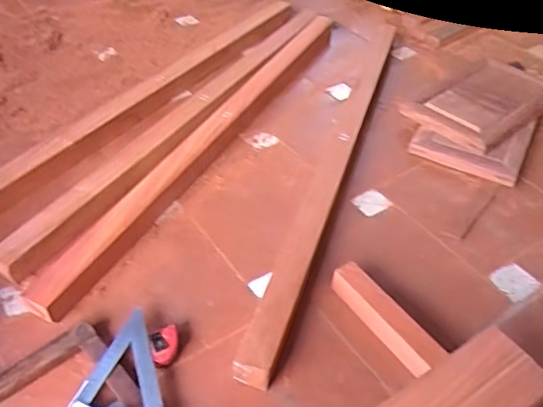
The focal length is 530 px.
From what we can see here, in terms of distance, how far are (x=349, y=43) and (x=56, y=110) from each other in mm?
864

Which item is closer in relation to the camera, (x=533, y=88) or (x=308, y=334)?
(x=308, y=334)

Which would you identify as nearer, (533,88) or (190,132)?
(190,132)

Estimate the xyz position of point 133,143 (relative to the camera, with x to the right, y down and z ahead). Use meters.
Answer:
(-0.312, -0.135, 1.189)

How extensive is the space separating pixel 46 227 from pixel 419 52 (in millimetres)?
1206

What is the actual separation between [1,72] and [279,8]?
86.6cm

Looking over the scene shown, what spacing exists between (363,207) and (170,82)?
0.630m

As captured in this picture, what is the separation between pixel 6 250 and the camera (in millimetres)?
931

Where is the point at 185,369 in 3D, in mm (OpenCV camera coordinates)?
(-133, 257, 815)

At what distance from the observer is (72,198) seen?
102.5cm

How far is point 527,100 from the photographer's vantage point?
131.0 cm

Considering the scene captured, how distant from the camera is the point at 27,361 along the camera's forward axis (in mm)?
793

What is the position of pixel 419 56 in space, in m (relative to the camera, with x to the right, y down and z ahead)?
(0.455, -0.450, 1.616)

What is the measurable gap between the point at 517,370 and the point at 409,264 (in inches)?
12.41

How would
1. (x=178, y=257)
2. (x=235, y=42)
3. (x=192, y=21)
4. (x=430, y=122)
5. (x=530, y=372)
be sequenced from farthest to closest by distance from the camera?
1. (x=192, y=21)
2. (x=235, y=42)
3. (x=430, y=122)
4. (x=178, y=257)
5. (x=530, y=372)

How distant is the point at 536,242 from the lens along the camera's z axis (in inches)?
41.12

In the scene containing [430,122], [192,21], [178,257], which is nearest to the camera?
[178,257]

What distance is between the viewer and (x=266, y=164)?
1.197m

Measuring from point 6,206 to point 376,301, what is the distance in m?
0.756

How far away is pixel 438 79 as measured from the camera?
5.030ft

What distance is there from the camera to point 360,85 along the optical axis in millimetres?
1384

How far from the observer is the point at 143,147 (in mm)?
1177

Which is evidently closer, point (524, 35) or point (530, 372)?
point (530, 372)
